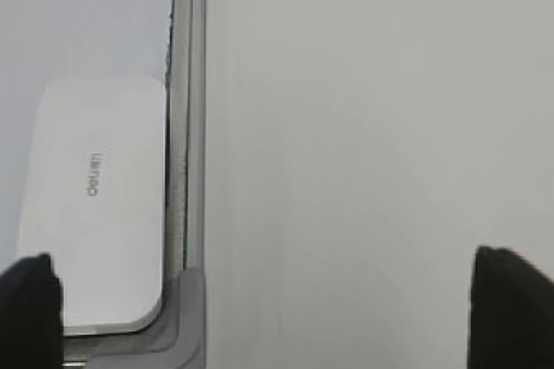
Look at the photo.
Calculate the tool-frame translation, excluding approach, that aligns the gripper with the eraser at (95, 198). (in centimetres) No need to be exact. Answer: In the gripper's own frame, pointing the fingers straight at the eraser at (95, 198) calls for a shift of 7cm left and 10cm down.
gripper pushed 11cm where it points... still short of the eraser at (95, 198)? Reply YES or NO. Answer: YES.
